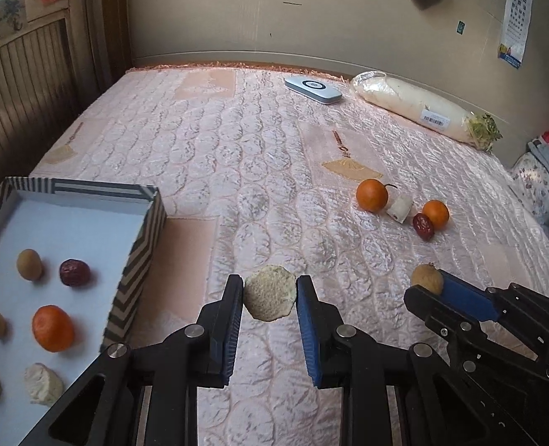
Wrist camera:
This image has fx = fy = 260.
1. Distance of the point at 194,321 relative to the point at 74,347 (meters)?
0.098 meters
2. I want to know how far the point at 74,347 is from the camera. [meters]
0.125 meters
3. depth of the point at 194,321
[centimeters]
16.0 centimeters
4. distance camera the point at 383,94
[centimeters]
38.7 centimeters
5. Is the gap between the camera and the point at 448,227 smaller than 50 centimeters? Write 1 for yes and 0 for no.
1
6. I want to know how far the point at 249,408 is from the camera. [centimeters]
12.7 centimeters
